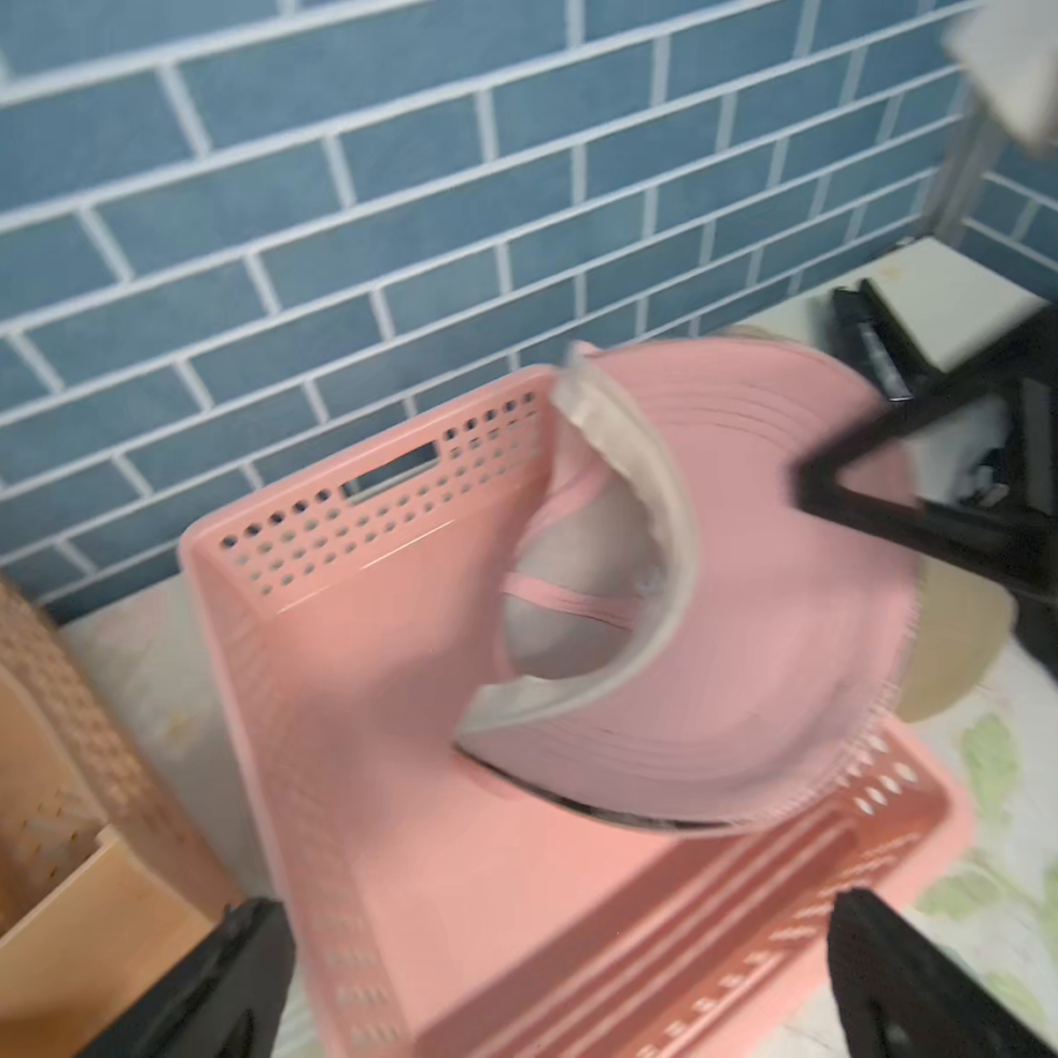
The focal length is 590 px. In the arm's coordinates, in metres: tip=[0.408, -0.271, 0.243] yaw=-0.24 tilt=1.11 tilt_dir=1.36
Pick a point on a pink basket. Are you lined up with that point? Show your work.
Pink basket: pixel (502, 927)
Spot straight below the gripper: (582, 993)
Offset right in the picture: about -0.038 m
Offset up in the picture: about 0.026 m
Picture right, in the arm's axes = (cos(yaw), sin(yaw)) = (cos(-0.24), sin(-0.24)) = (0.971, -0.238)
Picture up, in the arm's axes = (-sin(yaw), cos(yaw)) = (0.238, 0.971)
Move = offset right * picture right + offset up * picture up = -0.038 * (0.971, -0.238) + 0.026 * (0.238, 0.971) = (-0.031, 0.034) m
Target = tip + move = (0.408, -0.271) + (-0.031, 0.034) = (0.377, -0.237) m
Length of the move = sqrt((-0.031)^2 + 0.034^2) = 0.046 m
Lined up (within 0.02 m)? 0.046 >= 0.02, so no
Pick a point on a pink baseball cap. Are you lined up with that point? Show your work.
Pink baseball cap: pixel (709, 622)
Spot straight below the gripper: (582, 993)
Offset right in the picture: about 0.048 m
Offset up in the picture: about 0.089 m
Picture right, in the arm's axes = (cos(yaw), sin(yaw)) = (cos(-0.24), sin(-0.24)) = (0.971, -0.238)
Picture up, in the arm's axes = (-sin(yaw), cos(yaw)) = (0.238, 0.971)
Move = offset right * picture right + offset up * picture up = 0.048 * (0.971, -0.238) + 0.089 * (0.238, 0.971) = (0.068, 0.075) m
Target = tip + move = (0.408, -0.271) + (0.068, 0.075) = (0.476, -0.196) m
Length of the move = sqrt(0.068^2 + 0.075^2) = 0.101 m
Lined up (within 0.02 m)? 0.101 >= 0.02, so no
